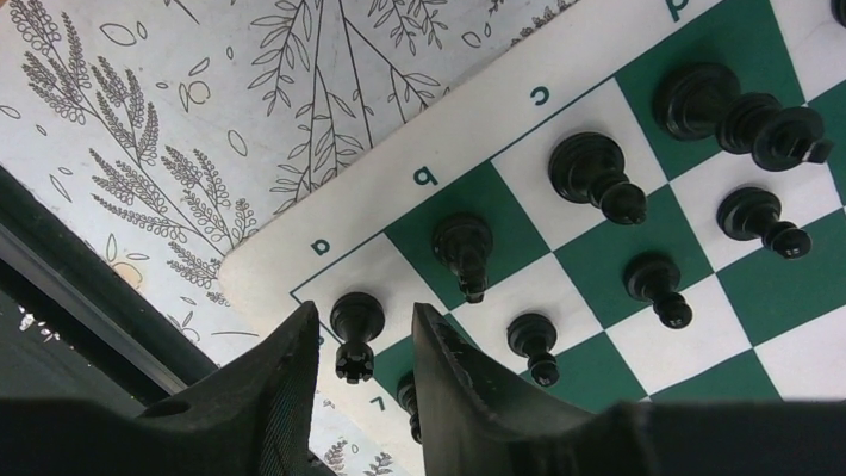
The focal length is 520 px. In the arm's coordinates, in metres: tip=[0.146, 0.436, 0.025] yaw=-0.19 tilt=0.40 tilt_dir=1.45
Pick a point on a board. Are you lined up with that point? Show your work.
Board: at (773, 344)
Going straight down, the gripper lands at: (368, 282)
Offset right in the image ≈ 0.136 m
Offset up in the image ≈ -0.023 m
Image right, in the arm's axes = (cos(yaw), sin(yaw)) = (cos(-0.19), sin(-0.19)) = (0.982, -0.189)
Image up, in the arm's axes = (-sin(yaw), cos(yaw)) = (0.189, 0.982)
Move = offset right × image right + offset up × image up = 0.136 × (0.982, -0.189) + (-0.023) × (0.189, 0.982) = (0.129, -0.048) m
New position = tip + move = (0.146, 0.436) + (0.129, -0.048) = (0.275, 0.388) m
Length of the move = √(0.129² + (-0.048)²) = 0.138 m
Lined up (within 0.02 m)? 0.138 ≥ 0.02, so no
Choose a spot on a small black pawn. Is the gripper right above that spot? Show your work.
Small black pawn: at (649, 272)
Going straight down, the gripper lands at: (368, 282)
Offset right in the image ≈ 0.084 m
Offset up in the image ≈ 0.008 m
Image right, in the arm's axes = (cos(yaw), sin(yaw)) = (cos(-0.19), sin(-0.19)) = (0.982, -0.189)
Image up, in the arm's axes = (-sin(yaw), cos(yaw)) = (0.189, 0.982)
Move = offset right × image right + offset up × image up = 0.084 × (0.982, -0.189) + 0.008 × (0.189, 0.982) = (0.084, -0.008) m
New position = tip + move = (0.146, 0.436) + (0.084, -0.008) = (0.230, 0.428) m
Length of the move = √(0.084² + (-0.008)²) = 0.084 m
Lined up (within 0.02 m)? 0.084 ≥ 0.02, so no
